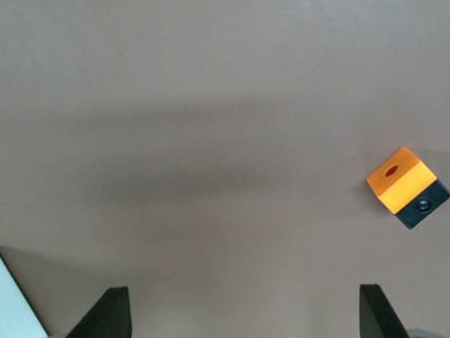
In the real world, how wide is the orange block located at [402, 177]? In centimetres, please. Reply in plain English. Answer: The real-world width of the orange block located at [402, 177] is close to 7.0 centimetres.
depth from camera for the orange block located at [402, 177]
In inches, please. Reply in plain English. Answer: From the lens, the orange block located at [402, 177] is about 19.1 inches away.
